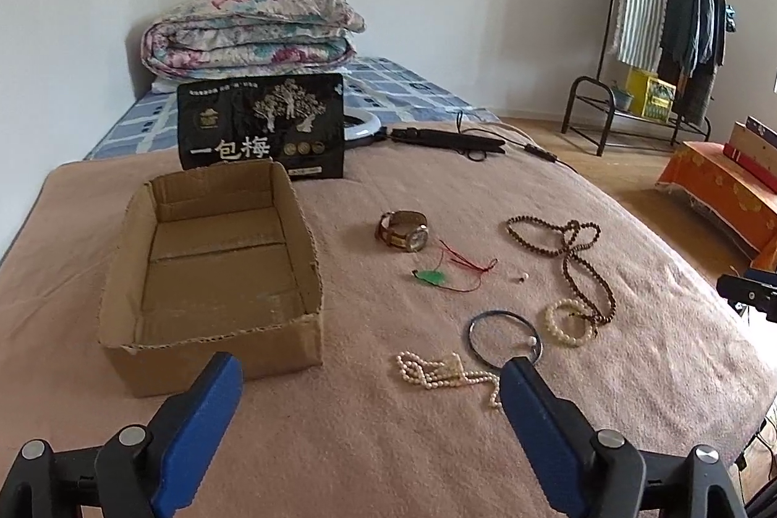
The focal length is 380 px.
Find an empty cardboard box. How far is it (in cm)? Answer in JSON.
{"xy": [217, 269], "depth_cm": 36.5}
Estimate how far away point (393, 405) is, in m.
0.266
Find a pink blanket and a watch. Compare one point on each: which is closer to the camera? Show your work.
Pink blanket: pixel (366, 486), depth: about 21.7 cm
Watch: pixel (404, 230), depth: about 44.2 cm
Comparison: 21.7 < 44.2
Answer: pink blanket
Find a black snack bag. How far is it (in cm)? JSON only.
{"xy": [262, 127], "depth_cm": 49.3}
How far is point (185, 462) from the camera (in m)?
0.070
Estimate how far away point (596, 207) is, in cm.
53.8
